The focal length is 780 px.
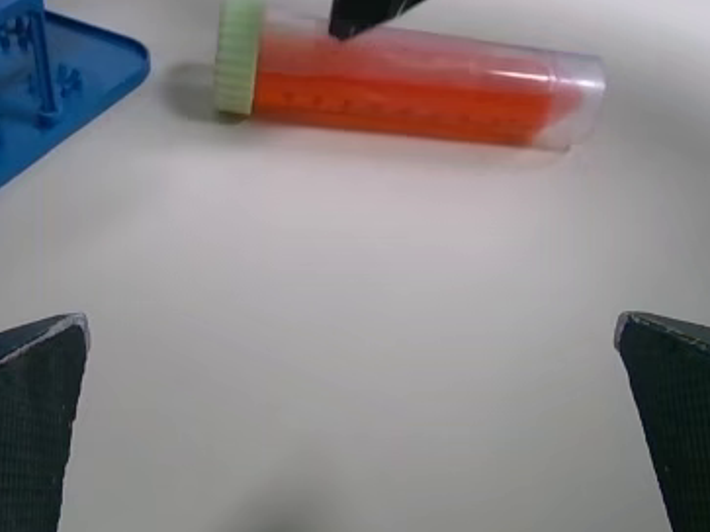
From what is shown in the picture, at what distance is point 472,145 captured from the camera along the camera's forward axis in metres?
0.242

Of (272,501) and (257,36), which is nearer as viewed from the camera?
(272,501)

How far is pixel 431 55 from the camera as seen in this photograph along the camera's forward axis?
0.232 metres

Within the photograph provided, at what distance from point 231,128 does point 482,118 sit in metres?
0.075

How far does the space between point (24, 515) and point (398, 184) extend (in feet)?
0.527

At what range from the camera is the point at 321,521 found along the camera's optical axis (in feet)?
0.459

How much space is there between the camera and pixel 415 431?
0.157 meters

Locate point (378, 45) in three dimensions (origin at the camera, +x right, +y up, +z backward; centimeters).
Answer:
(0.7, 6.5, -23.1)

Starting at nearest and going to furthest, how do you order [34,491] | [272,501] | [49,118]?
[34,491] → [272,501] → [49,118]

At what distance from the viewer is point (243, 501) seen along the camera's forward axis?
14.0cm

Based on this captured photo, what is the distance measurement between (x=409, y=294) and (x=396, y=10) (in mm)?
84

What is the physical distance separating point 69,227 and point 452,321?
9.7cm

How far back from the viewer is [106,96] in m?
0.227

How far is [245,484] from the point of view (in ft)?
0.468

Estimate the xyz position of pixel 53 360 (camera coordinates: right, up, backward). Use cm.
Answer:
(-3.5, -1.1, -8.7)

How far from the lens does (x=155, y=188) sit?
20.6 centimetres

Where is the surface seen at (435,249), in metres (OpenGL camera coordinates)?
(0.020, 0.004, -0.204)

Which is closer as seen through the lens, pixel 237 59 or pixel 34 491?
pixel 34 491

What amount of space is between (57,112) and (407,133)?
0.104m

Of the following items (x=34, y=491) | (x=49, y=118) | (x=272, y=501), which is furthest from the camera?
(x=49, y=118)

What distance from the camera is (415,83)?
0.231 m

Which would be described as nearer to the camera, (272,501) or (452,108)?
(272,501)

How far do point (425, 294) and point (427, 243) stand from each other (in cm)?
1.9
